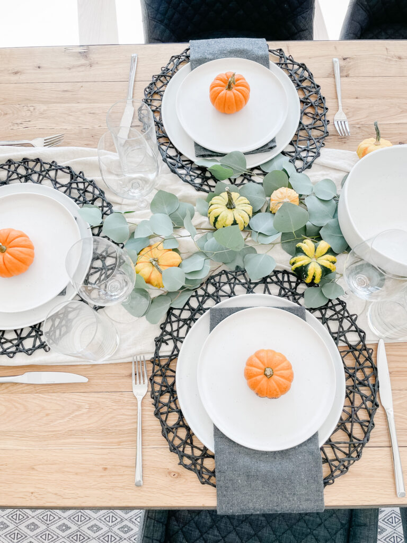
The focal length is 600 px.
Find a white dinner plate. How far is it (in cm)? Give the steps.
Location: (193, 356)
Opposite edges: (175, 374), (341, 360)
Span in the image = sqrt((341 - 175)^2 + (374 - 360)^2) = 167 px
Real span: about 27.5 cm
Distance = focal length * real span / span in the image = 600 * 27.5 / 167 = 98.8 cm
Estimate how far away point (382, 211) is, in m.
1.060
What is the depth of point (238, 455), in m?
0.939
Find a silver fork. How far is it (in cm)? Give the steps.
Location: (139, 395)
Opposite edges: (138, 485), (139, 356)
Span in the image = sqrt((139 - 138)^2 + (485 - 356)^2) = 129 px
Real span: about 21.6 cm
Distance = focal length * real span / span in the image = 600 * 21.6 / 129 = 100.5 cm
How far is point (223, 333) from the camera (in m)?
0.984
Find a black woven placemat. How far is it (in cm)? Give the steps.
Location: (339, 332)
Opposite edges: (155, 357), (377, 389)
Span in the image = sqrt((377 - 155)^2 + (389 - 357)^2) = 224 px
Real span: about 37.4 cm
Distance = focal length * real span / span in the image = 600 * 37.4 / 224 = 100.2 cm
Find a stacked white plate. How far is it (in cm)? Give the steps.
Location: (231, 390)
Opposite edges: (177, 364), (343, 387)
Span in the image = sqrt((343 - 177)^2 + (387 - 364)^2) = 168 px
Real span: about 27.2 cm
Distance = focal length * real span / span in the image = 600 * 27.2 / 168 = 97.1 cm
